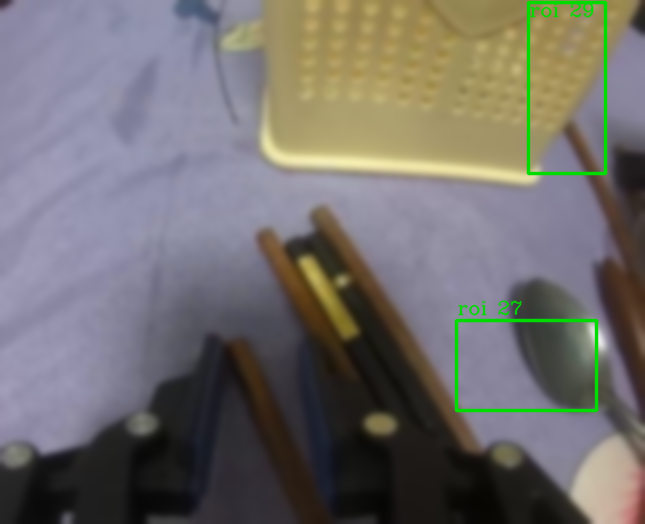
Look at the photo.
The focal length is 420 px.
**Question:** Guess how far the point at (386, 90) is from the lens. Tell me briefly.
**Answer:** Approximately 138 millimetres.

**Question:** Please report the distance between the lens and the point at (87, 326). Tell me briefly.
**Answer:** That's 124 millimetres.

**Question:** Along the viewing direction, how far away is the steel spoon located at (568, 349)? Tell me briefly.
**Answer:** Roughly 128 millimetres from the viewpoint.

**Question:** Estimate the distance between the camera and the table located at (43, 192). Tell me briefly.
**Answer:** 148 millimetres or so.

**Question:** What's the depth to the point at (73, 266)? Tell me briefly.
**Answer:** Roughly 134 millimetres.

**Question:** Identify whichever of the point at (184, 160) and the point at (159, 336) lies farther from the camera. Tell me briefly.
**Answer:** The point at (184, 160).

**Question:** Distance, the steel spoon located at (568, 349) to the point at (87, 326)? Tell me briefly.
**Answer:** About 167 millimetres apart.

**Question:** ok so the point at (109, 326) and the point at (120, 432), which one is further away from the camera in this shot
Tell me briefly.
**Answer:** The point at (109, 326), I'd say.

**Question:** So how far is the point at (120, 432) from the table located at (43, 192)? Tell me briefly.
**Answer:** I get 129 millimetres.

